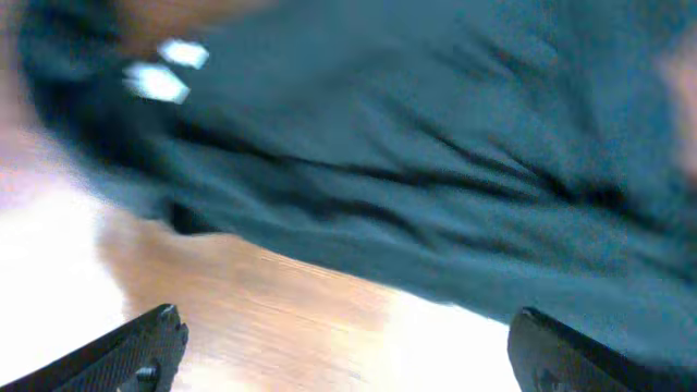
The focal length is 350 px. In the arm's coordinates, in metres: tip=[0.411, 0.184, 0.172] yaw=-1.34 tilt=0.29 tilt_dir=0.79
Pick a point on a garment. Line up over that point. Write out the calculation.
Garment: pixel (425, 143)
Spot straight below the gripper: (382, 201)
Gap right in the picture ≈ 0.028 m
Gap up in the picture ≈ 0.042 m
Picture right, in the arm's axes = (cos(yaw), sin(yaw)) = (cos(-1.34), sin(-1.34)) = (0.229, -0.973)
Picture up, in the arm's axes = (-sin(yaw), cos(yaw)) = (0.973, 0.229)
Move = gap right × picture right + gap up × picture up = 0.028 × (0.229, -0.973) + 0.042 × (0.973, 0.229) = (0.047, -0.018) m
Target = tip + move = (0.411, 0.184) + (0.047, -0.018) = (0.458, 0.166) m
Distance to move = √(0.047² + (-0.018)²) = 0.050 m
Lined up already (within 0.02 m)? 0.050 ≥ 0.02, so no
